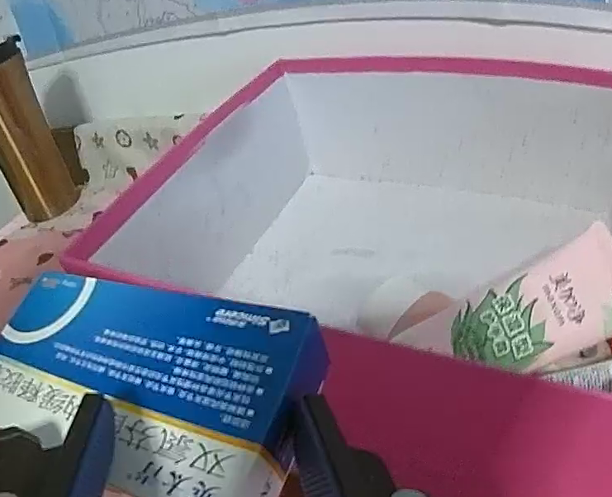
In this image, the depth of the pink box at (510, 423) is roughly 14 cm.
The distance between the lens and the pink tube at (551, 307) is 20 cm.
From where the picture was taken, the gold tumbler at (14, 134) is about 44 cm away.
The spot at (269, 302) has a depth from the camera of 32 cm.
The distance from the camera to the spot at (529, 74) is 29 cm.
From the lens, the spot at (298, 259) is about 35 cm away.
Given the spot at (29, 64) and the spot at (80, 365), the farther one from the lens is the spot at (29, 64).
Measured in 3D, the distance from the pink tube at (551, 307) to the pink box at (510, 423) is 8 cm.
